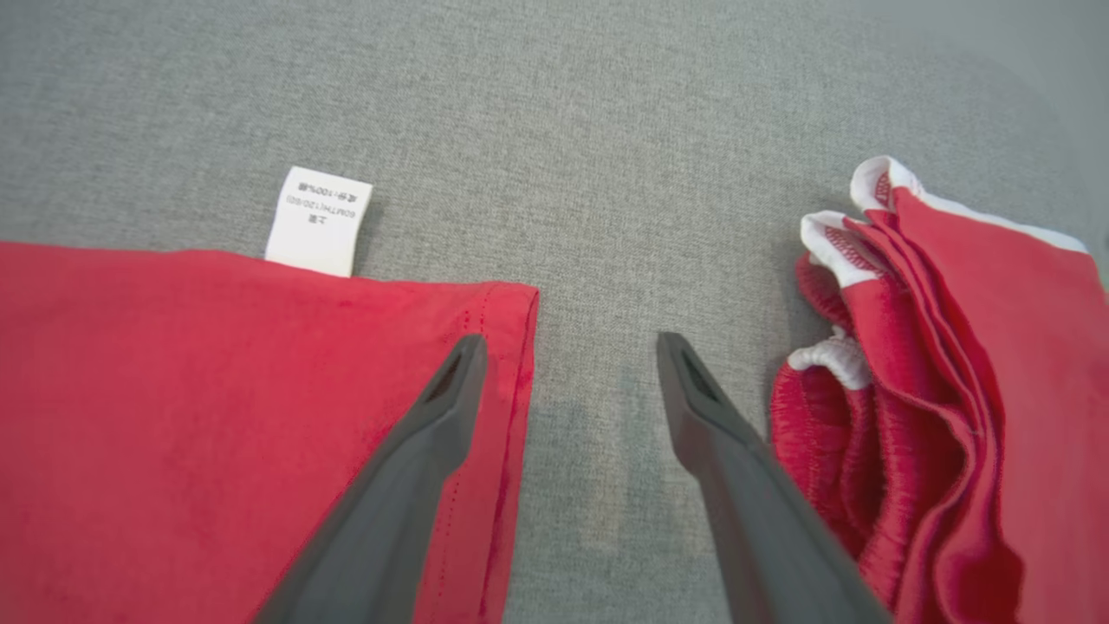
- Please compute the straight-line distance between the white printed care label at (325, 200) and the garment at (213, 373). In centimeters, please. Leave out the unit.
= 6.0
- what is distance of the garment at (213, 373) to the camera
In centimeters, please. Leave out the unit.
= 12.1
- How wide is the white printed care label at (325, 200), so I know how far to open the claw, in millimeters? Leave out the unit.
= 25
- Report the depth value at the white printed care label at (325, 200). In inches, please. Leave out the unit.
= 5.2
